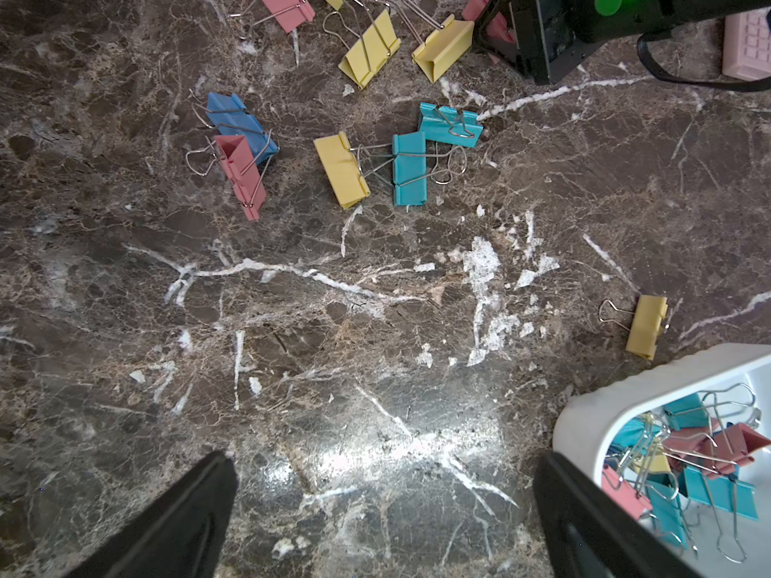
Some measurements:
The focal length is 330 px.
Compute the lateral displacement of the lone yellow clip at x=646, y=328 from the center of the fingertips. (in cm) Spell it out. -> twenty-three centimetres to the right
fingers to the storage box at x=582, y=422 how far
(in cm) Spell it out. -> twenty-three centimetres
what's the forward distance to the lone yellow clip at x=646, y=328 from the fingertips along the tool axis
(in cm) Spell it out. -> eighteen centimetres
